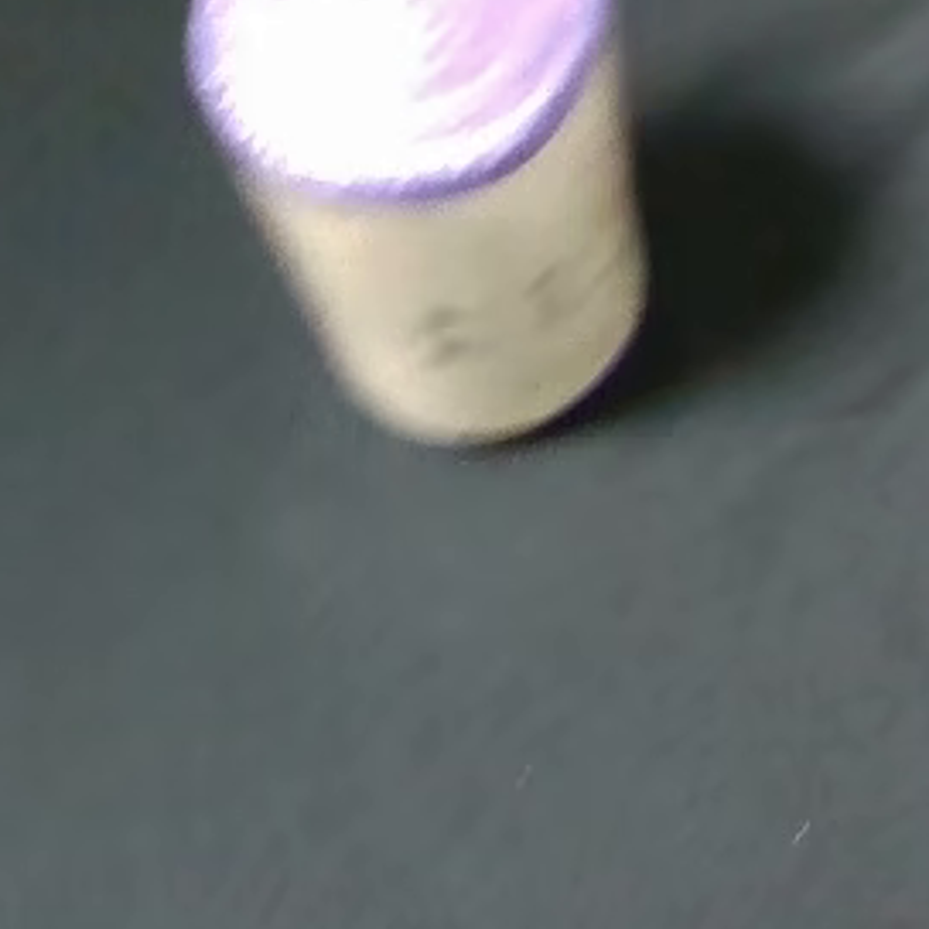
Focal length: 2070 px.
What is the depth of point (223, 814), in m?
0.412
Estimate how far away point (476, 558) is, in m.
0.418
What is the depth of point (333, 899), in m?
0.403
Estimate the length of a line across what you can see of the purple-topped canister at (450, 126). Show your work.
True span ≈ 7.0 cm
Edges: (223, 148), (627, 109)
Span in the image = sqrt((627 - 223)^2 + (148 - 109)^2) = 406 px
